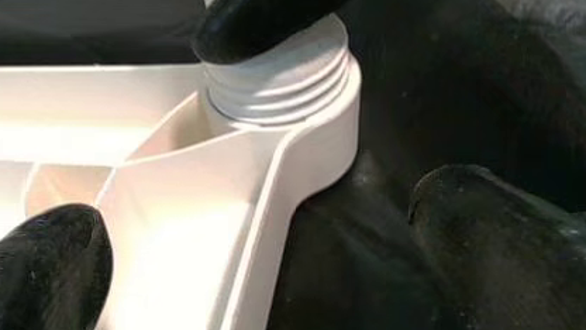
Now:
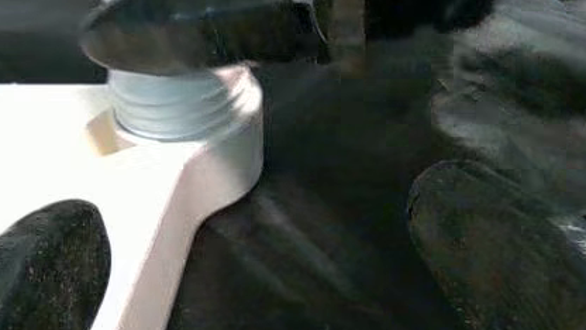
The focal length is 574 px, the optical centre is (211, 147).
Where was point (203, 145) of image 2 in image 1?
[299, 127]
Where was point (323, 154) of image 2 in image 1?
[418, 127]
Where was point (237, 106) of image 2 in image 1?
[333, 84]
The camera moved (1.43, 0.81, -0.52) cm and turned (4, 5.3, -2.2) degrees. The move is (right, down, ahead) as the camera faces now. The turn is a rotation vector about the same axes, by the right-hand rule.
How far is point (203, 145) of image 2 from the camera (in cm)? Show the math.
Same point in image 1: (299, 127)
Lens distortion: small
Corrected for the turn = (299, 127) rotated by (-4, -5.3, 2.2) degrees = (245, 169)
Parallax in x = 245 - 203 = 42 px
Pixels from centre = 245 - 211 = 34 px
Depth = (focal length × move right - pixels from centre × move ahead) / parallax = (574 × 1.43 - 34 × (-0.52)) / 42 = (820.82 - (-17.68)) / 42 = 838.5 / 42 = 20.0 cm
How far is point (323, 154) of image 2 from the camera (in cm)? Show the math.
Same point in image 1: (418, 127)
Lens distortion: small
Corrected for the turn = (418, 127) rotated by (-4, -5.3, 2.2) degrees = (360, 174)
Parallax in x = 360 - 323 = 37 px
Pixels from centre = 360 - 211 = 149 px
Depth = (focal length × move right - pixels from centre × move ahead) / parallax = (574 × 1.43 - 149 × (-0.52)) / 37 = (820.82 - (-77.48)) / 37 = 898.3 / 37 = 24.3 cm
